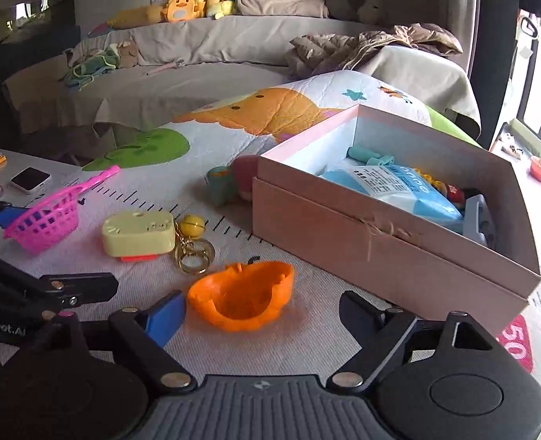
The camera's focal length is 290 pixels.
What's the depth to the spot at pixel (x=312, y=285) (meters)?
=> Roughly 0.193 m.
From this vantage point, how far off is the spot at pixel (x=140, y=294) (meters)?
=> 0.180 m or so.
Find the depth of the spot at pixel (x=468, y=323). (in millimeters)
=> It's roughly 73 mm from the lens.
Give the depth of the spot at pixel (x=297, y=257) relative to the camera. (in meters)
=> Estimated at 0.213 m.
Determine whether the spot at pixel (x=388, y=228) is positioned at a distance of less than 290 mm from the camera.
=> yep
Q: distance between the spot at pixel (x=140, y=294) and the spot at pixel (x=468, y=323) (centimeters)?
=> The distance is about 18.7 cm.
